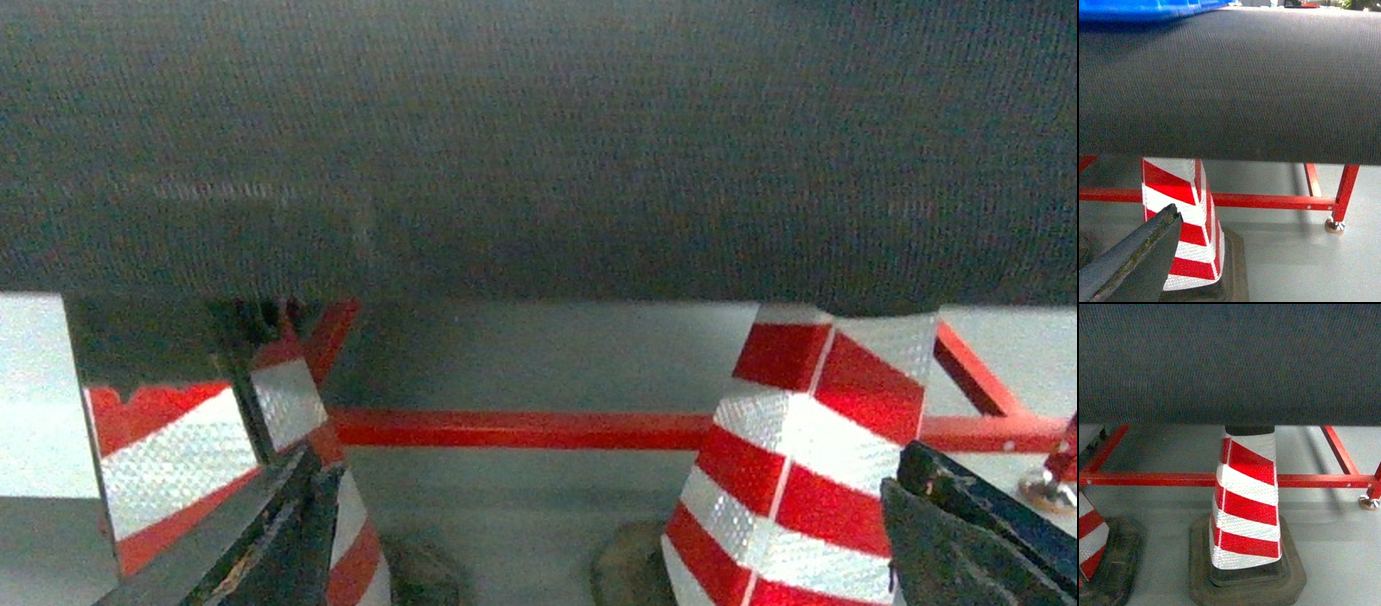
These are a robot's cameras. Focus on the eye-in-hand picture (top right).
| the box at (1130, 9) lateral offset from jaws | left by 7.4 centimetres |
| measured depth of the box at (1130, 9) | 12.4 centimetres |
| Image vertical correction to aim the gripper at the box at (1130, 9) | up |
